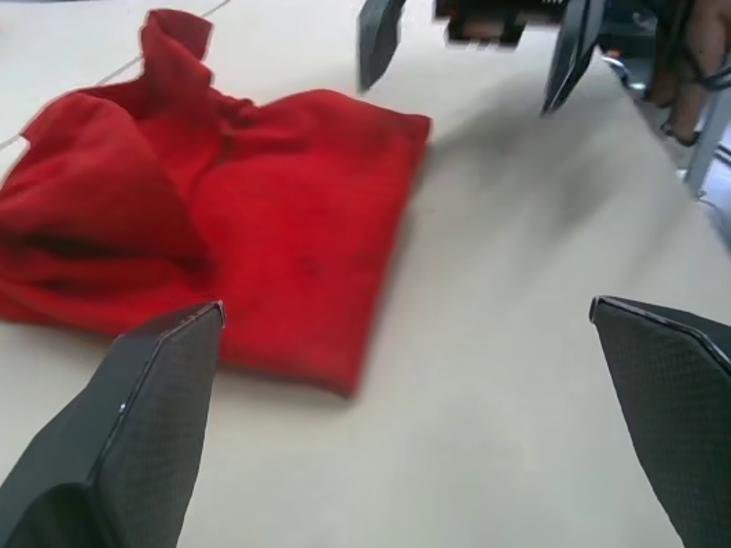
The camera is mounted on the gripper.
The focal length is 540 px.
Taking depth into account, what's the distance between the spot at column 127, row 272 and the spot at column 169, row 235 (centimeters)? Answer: It comes to 2.0 cm.
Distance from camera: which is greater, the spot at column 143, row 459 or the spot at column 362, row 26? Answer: Looks like the spot at column 362, row 26.
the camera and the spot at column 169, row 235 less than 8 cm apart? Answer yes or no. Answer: No.
